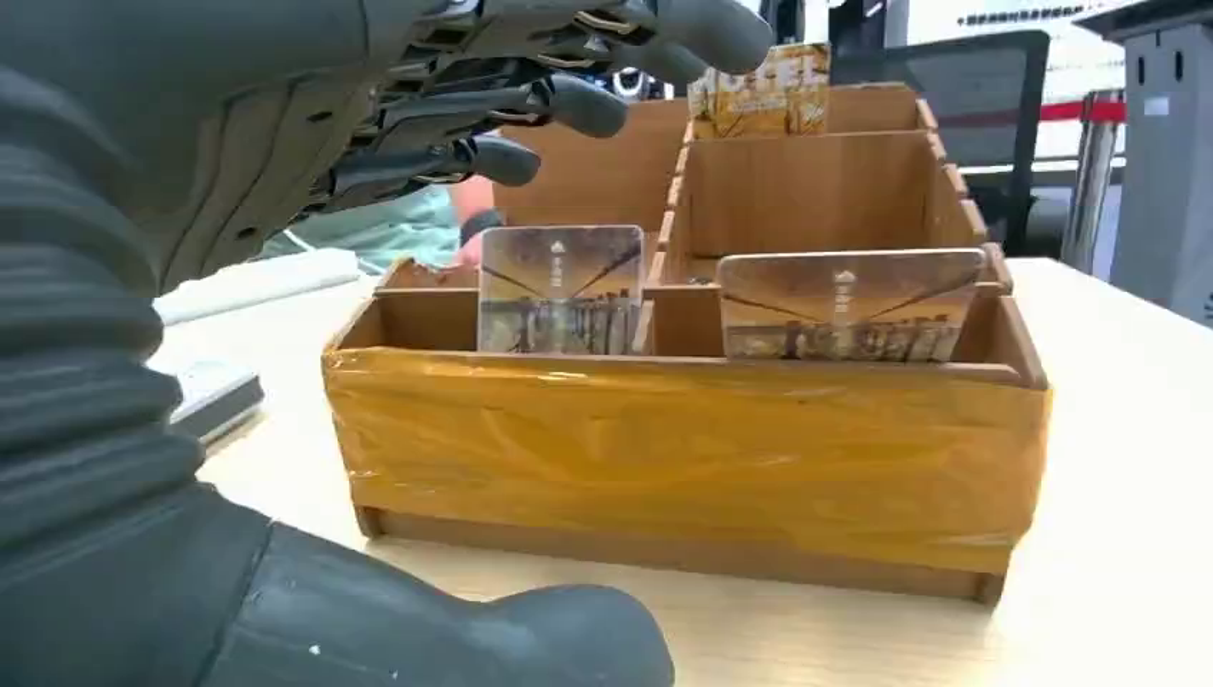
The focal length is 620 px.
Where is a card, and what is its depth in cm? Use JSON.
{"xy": [558, 271], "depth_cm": 20.6}
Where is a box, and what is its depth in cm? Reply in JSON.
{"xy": [827, 473], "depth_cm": 17.2}
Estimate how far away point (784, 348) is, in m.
0.165
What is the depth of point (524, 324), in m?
0.208
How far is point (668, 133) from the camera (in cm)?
29.9
